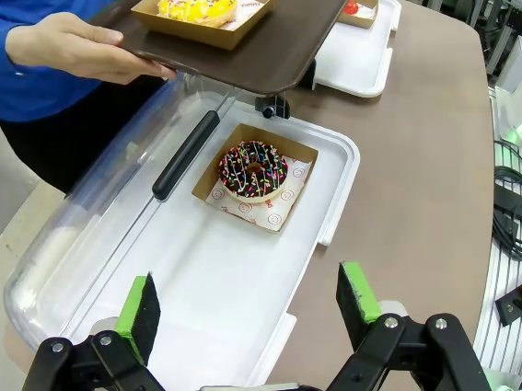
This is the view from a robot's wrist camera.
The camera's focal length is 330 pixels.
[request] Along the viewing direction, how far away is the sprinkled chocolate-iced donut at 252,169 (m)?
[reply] 0.447 metres.
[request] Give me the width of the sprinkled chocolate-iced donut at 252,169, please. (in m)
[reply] 0.087 metres.
